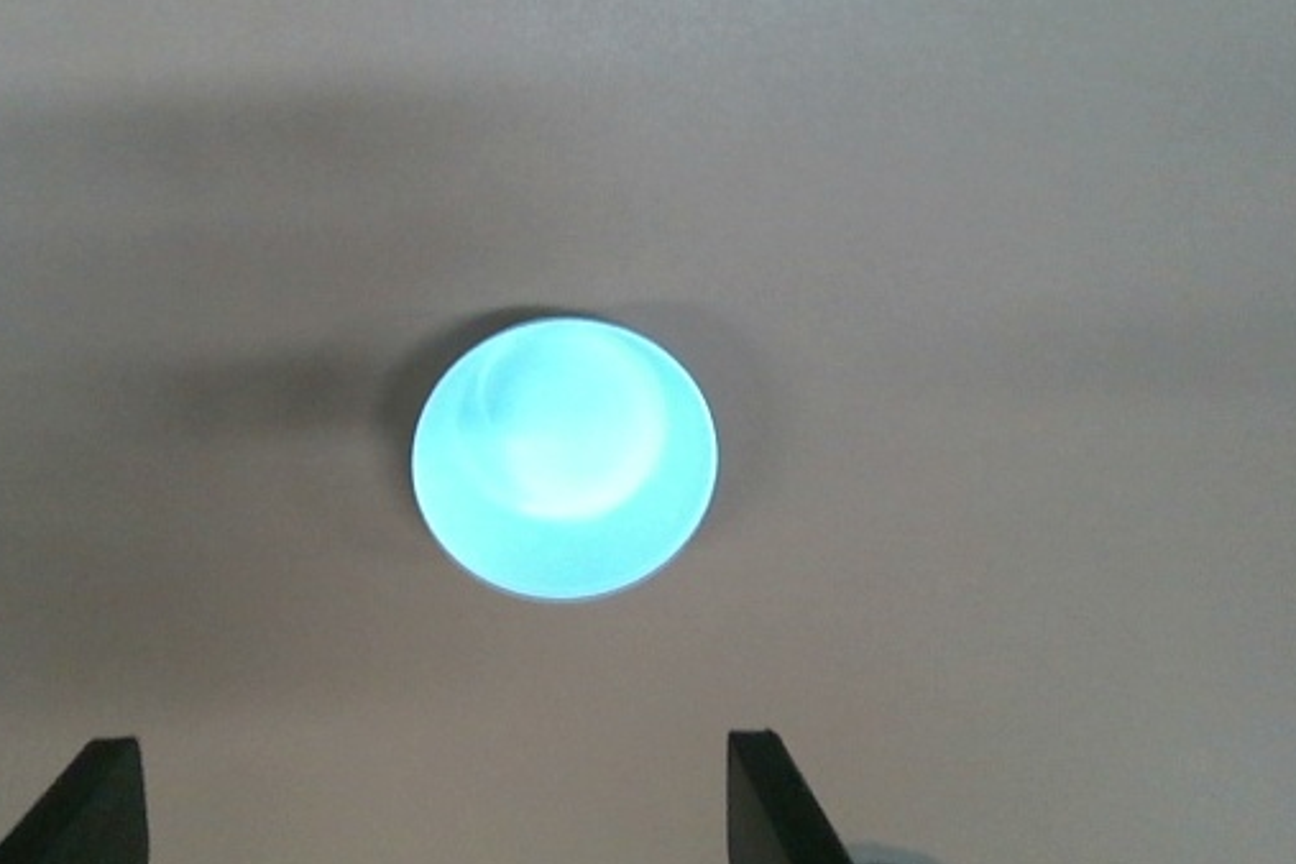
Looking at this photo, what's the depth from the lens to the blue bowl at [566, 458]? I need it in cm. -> About 42.6 cm
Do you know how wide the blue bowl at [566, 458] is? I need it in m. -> About 0.123 m
